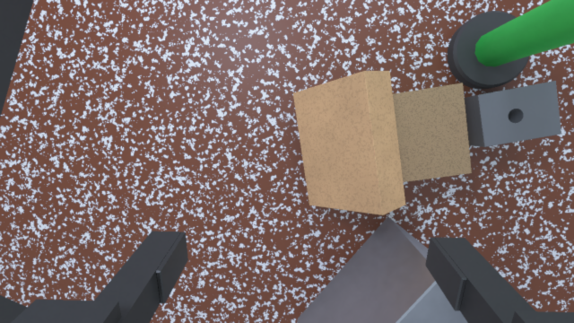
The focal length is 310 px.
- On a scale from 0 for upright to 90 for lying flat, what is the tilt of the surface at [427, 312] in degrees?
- 90°
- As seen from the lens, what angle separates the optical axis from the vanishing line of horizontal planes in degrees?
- 83°
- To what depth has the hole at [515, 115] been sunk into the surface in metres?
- 0.021 m
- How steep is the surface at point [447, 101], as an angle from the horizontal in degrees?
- 0°
